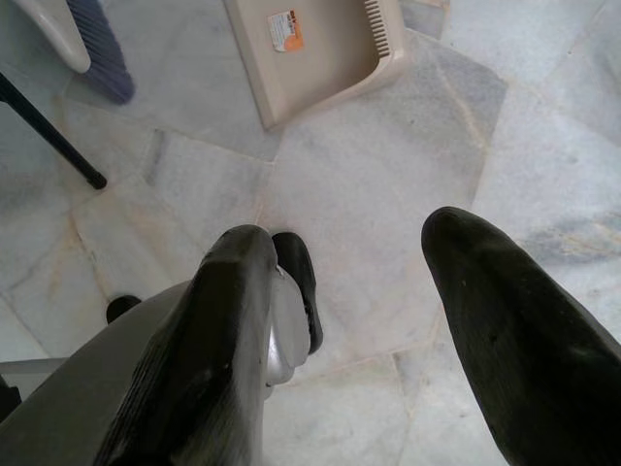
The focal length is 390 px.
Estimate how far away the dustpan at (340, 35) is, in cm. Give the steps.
Actual size ≈ 24.3 cm
Edge pixels: (245, 65), (401, 16)
Size in pixels = √((401 − 245)² + (65 − 16)²) = 164 px
Distance from the camera = focal length × actual size / size in pixels = 390 × 24.3 / 164 = 57.8 cm
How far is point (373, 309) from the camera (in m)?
0.631
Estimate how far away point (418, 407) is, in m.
0.634
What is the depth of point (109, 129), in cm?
63.7
